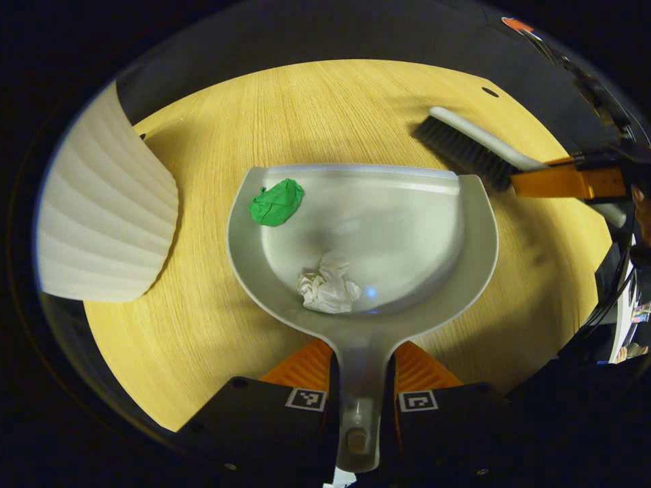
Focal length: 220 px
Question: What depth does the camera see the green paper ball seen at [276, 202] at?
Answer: It's 6.2 inches away.

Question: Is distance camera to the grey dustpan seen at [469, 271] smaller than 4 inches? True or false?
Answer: False

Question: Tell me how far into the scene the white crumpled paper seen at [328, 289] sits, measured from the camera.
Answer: 5.8 inches or so.

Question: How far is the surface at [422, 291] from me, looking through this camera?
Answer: Roughly 5.6 inches from the viewpoint.

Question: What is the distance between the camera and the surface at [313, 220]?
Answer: 6.7 inches, roughly.

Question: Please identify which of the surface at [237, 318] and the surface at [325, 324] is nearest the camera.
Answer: It's the surface at [325, 324].

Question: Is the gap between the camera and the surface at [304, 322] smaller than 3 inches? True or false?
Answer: False

